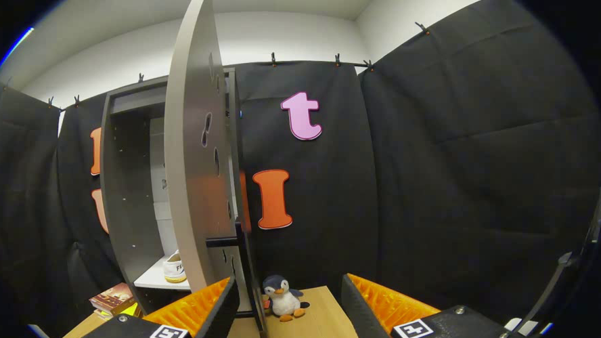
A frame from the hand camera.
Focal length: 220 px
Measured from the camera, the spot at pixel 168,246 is 67.3 cm away.
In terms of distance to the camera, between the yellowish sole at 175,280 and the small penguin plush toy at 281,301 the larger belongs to the small penguin plush toy.
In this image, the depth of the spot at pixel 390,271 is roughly 97.9 cm.
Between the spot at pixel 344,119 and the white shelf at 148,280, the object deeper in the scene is the spot at pixel 344,119.
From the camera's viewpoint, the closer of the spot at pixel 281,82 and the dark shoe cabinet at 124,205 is the dark shoe cabinet at 124,205.
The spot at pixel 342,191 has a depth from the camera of 106.1 cm.
